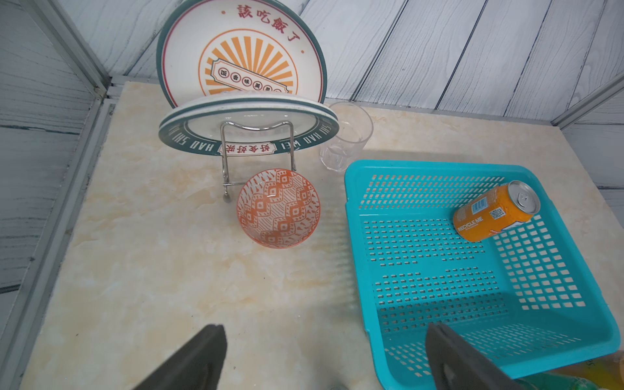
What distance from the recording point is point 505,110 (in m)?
0.607

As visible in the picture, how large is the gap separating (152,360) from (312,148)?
14.66 inches

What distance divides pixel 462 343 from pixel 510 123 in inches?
29.59

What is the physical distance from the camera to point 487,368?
6.5 cm

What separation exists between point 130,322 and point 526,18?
804mm

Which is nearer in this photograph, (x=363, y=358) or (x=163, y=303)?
(x=163, y=303)

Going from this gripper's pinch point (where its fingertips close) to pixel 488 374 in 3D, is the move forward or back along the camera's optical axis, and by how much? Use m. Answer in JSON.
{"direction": "back", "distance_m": 0.033}

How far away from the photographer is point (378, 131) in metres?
0.482

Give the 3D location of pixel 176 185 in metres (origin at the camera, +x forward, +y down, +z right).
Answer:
(0.344, -0.031, -0.226)

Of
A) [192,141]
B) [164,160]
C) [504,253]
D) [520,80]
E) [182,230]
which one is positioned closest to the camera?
[192,141]

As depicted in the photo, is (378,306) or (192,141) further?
(378,306)

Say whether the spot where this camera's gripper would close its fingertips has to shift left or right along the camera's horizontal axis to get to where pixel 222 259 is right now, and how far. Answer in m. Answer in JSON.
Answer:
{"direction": "left", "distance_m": 0.141}

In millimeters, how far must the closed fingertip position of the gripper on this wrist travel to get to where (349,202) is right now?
194

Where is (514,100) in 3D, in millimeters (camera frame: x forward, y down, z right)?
(582, -267, 519)

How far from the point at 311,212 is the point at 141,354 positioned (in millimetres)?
264

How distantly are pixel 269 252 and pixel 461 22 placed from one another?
52.5cm

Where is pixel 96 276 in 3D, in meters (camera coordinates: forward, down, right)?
(0.278, 0.083, -0.286)

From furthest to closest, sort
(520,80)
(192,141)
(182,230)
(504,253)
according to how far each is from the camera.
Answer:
(520,80), (504,253), (182,230), (192,141)

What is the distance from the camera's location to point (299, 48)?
0.260 m

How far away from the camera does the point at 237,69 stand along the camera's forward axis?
269 mm

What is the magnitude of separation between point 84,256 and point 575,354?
625mm

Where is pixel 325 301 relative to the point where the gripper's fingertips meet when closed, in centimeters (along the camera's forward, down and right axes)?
(22.7, 8.2, 0.8)

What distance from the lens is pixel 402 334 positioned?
32.4cm

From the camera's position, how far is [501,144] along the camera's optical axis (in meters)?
0.554

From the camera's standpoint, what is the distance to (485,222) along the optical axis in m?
0.355

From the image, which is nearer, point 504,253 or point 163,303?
point 163,303

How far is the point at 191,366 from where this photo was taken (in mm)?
70
